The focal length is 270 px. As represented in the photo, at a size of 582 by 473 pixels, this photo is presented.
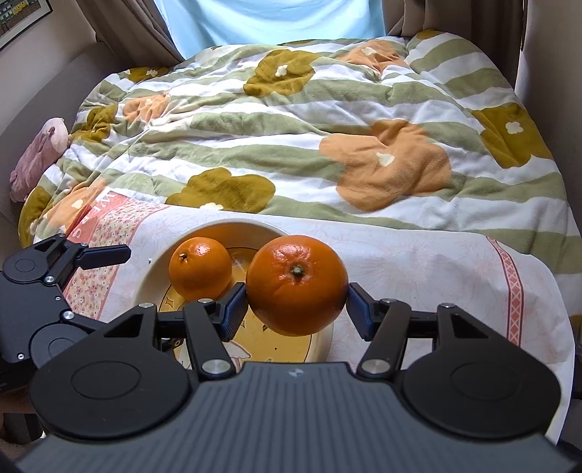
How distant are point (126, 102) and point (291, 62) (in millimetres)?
736

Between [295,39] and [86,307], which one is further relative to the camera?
[295,39]

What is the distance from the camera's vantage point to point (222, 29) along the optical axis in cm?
115.0

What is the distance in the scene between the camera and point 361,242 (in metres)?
0.26

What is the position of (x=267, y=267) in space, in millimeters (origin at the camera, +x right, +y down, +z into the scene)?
(-12, 20, 125)

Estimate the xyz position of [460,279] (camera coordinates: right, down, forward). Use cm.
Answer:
(15.3, 5.1, 21.2)

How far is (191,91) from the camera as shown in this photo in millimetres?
880

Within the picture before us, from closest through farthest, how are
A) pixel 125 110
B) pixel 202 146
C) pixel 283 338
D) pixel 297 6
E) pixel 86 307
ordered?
pixel 283 338 < pixel 86 307 < pixel 202 146 < pixel 125 110 < pixel 297 6

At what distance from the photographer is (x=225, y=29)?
1.15 metres

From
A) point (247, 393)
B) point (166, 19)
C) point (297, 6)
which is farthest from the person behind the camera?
point (166, 19)

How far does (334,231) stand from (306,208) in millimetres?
225

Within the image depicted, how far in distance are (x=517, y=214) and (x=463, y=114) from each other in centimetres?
29.1

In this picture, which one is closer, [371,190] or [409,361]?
[409,361]

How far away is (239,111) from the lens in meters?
0.73

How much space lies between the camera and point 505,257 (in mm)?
215

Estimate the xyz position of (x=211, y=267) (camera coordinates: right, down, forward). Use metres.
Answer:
(-0.071, 0.038, 0.224)

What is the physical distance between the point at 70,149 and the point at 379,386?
4.147 ft

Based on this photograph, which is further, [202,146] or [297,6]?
[297,6]

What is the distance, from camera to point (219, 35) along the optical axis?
3.890 ft

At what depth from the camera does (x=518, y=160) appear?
1.435 feet

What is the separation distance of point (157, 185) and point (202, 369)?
733 mm

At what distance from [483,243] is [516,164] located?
380 mm

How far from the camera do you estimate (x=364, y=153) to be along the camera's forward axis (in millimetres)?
544
